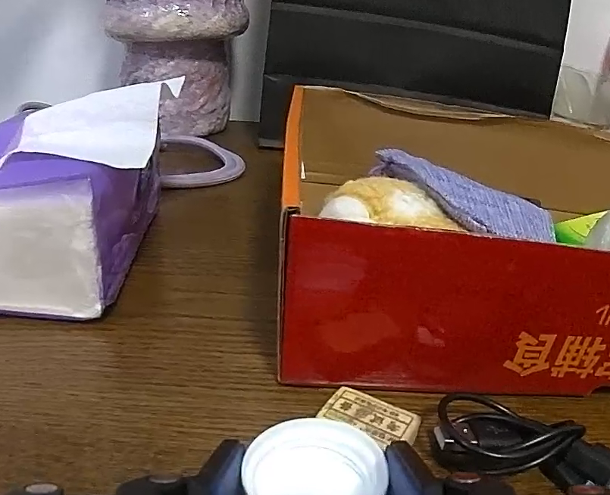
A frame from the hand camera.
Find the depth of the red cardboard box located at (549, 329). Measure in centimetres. That's 19.8 cm.
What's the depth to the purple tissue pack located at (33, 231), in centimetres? 21.8 cm or so.
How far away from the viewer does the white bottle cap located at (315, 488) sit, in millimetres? I'd say 132 mm.
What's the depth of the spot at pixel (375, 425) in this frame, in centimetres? Somewhere near 18.0 cm.
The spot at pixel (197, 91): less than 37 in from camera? yes
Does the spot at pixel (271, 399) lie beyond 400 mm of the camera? no
